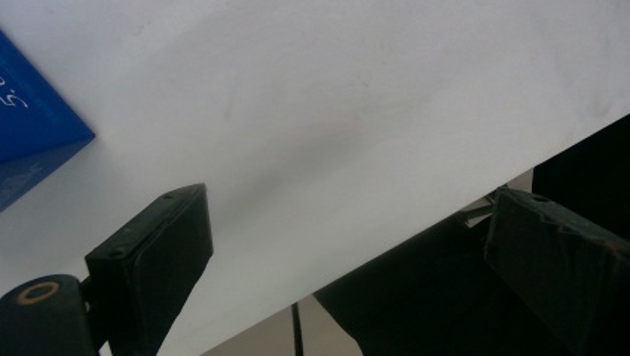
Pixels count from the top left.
Question: I need the actual distance from the point at (x=49, y=261) to the open-topped blue box at (x=28, y=126), not the on-screen one.
A. 0.19 m
B. 0.05 m
C. 0.10 m
Answer: C

Question: Looking at this photo, is the point at (x=235, y=169) or the open-topped blue box at (x=28, y=126) farther from where the picture was taken?
A. the open-topped blue box at (x=28, y=126)
B. the point at (x=235, y=169)
Answer: B

Question: What is the true 3D distance from the point at (x=235, y=169) to the point at (x=439, y=203)?
A. 0.12 m
B. 0.08 m
C. 0.25 m
D. 0.17 m
Answer: A

